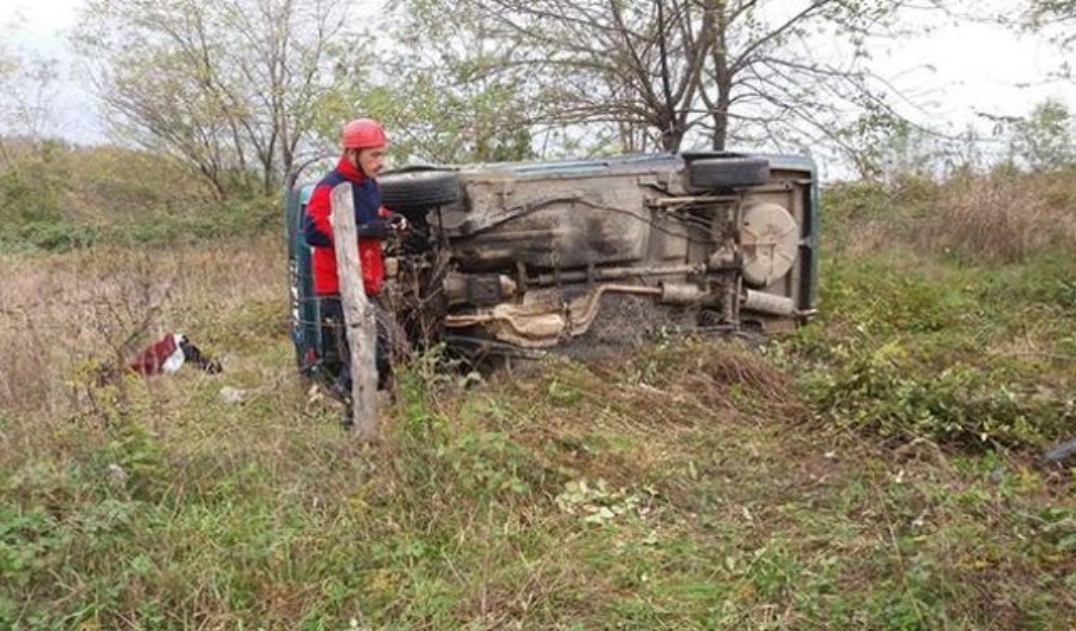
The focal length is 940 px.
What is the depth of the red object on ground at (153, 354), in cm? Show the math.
Endpoints: (129, 361), (183, 361)
True span ≈ 34.8 cm
Apparent span = 183 - 129 = 54 px
Distance = focal length · true span / apparent span = 940 · 34.8 / 54 = 605.8 cm
